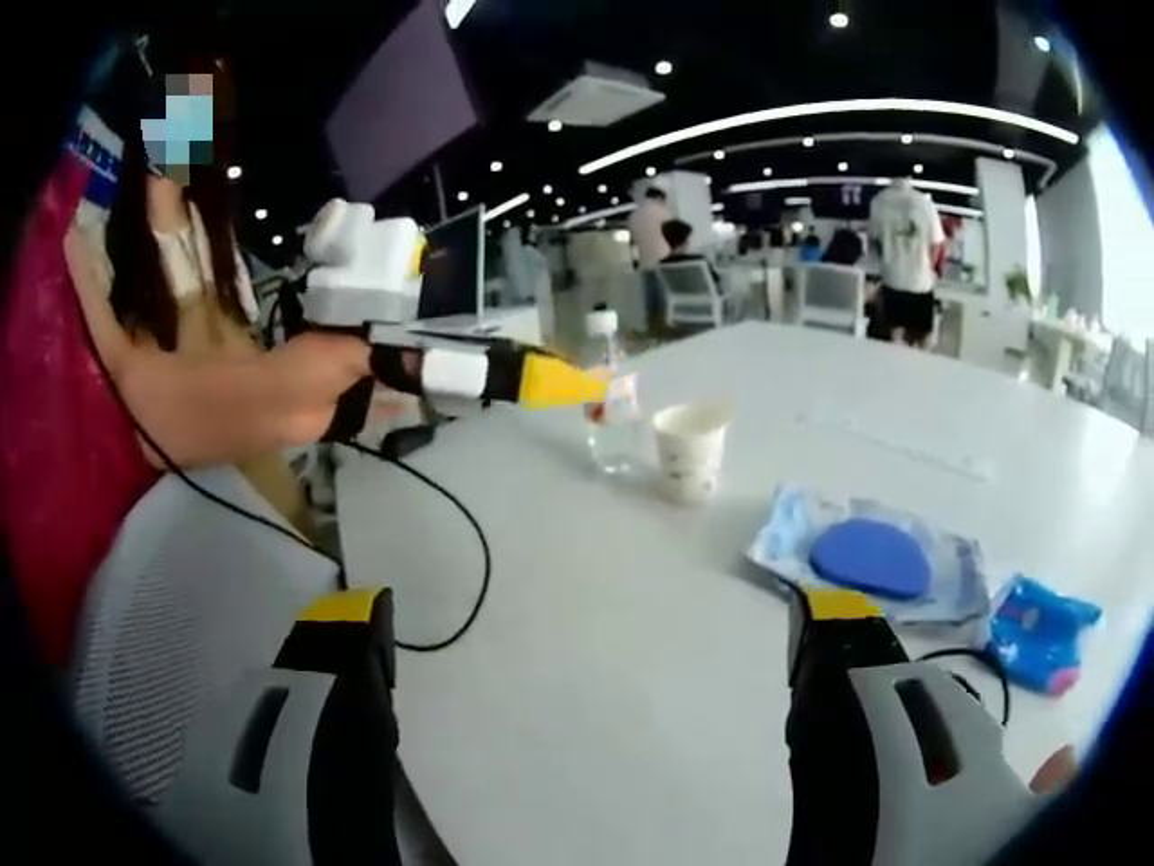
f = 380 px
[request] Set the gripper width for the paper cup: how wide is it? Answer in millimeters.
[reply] 58 millimetres.
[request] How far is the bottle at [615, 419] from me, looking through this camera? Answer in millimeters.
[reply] 401 millimetres.
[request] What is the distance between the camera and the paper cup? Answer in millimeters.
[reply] 322 millimetres.
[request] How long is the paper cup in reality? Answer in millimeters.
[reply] 97 millimetres.
